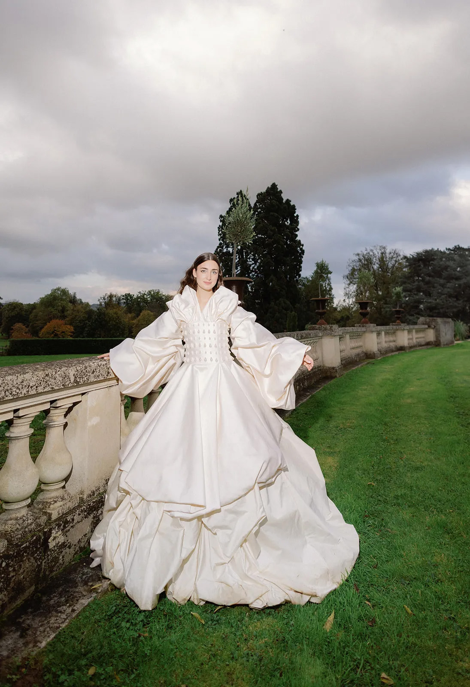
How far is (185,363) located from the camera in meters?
2.90

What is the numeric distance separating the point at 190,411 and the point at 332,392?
6.45 metres

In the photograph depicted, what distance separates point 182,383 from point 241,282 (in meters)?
4.07

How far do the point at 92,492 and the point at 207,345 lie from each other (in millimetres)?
1406

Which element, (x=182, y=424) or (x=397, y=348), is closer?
(x=182, y=424)

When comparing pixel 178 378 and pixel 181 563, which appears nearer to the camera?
pixel 181 563

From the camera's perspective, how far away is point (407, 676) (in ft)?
5.90

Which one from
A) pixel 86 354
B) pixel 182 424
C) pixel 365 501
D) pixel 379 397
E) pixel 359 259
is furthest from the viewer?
pixel 359 259

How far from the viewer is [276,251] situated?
31406 millimetres

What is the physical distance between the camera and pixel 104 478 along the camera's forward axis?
10.00 feet

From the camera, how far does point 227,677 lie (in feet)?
5.93

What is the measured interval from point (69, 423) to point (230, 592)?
157 cm

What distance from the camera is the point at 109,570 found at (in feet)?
7.89

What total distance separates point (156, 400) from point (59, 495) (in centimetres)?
89

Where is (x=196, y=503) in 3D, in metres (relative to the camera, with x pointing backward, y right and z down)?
(-2.20, -0.22, 0.92)

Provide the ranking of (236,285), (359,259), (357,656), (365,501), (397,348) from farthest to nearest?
(359,259) → (397,348) → (236,285) → (365,501) → (357,656)

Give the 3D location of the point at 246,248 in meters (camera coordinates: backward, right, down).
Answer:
(-28.11, 0.82, -6.98)

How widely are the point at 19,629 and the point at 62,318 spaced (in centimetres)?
3957

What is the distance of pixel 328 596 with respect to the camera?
2330mm

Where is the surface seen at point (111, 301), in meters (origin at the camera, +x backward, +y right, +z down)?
(-47.81, -15.38, -5.28)

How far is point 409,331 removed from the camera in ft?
68.9

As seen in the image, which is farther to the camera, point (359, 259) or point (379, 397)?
point (359, 259)

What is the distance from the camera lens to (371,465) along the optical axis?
4492mm
